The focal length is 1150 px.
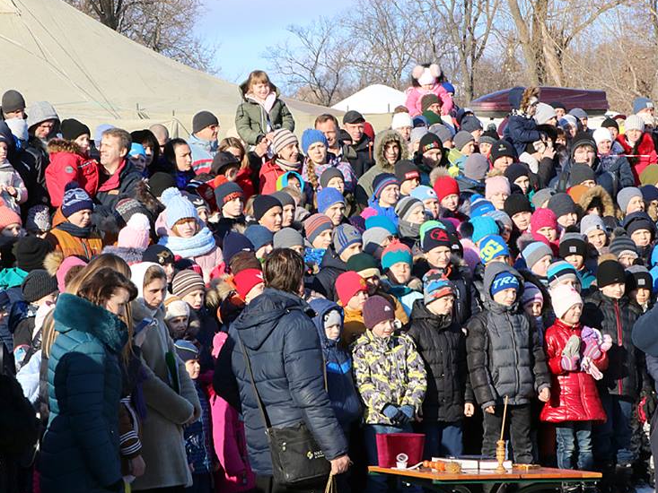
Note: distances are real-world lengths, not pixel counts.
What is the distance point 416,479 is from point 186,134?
765 centimetres

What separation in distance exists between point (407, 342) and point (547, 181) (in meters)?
4.71

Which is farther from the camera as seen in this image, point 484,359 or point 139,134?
point 139,134

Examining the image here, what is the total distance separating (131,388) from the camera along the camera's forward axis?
215 inches

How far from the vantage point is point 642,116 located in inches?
537

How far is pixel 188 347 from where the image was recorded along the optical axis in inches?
265

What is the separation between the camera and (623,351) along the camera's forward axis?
8.73m

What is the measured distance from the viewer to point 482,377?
7.93 metres

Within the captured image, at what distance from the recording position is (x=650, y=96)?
22290 millimetres

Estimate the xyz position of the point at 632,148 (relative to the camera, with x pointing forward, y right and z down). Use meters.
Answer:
(13.09, 3.49, -1.13)

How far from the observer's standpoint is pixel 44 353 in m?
5.29

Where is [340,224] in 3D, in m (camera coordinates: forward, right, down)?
(9.20, 0.09, -0.18)

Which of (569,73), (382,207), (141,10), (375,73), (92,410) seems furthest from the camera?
(375,73)

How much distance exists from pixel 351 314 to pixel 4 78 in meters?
7.42

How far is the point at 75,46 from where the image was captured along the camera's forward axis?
15223 millimetres

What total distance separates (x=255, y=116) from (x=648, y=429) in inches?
186

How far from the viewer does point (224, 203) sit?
9.35m

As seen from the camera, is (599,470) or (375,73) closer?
(599,470)

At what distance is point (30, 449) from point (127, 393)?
0.57 m

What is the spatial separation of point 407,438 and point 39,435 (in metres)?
2.64

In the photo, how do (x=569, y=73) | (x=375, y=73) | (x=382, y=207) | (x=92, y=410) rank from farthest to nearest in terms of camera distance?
(x=375, y=73)
(x=569, y=73)
(x=382, y=207)
(x=92, y=410)

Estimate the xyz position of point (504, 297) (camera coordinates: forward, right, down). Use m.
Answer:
(8.06, 1.23, 0.36)

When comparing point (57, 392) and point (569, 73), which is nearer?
point (57, 392)
